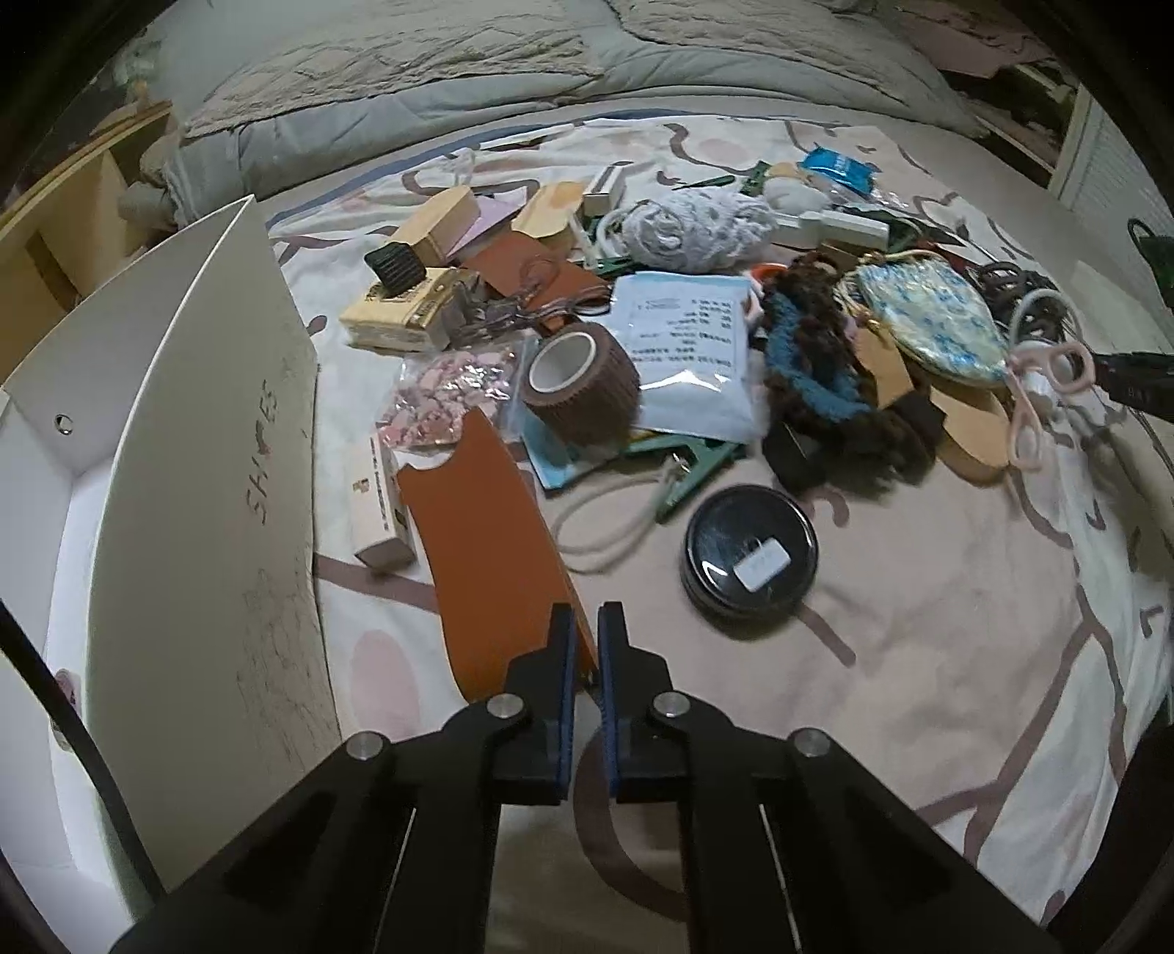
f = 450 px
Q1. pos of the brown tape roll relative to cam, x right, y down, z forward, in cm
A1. (-0.1, -4.1, 15.1)

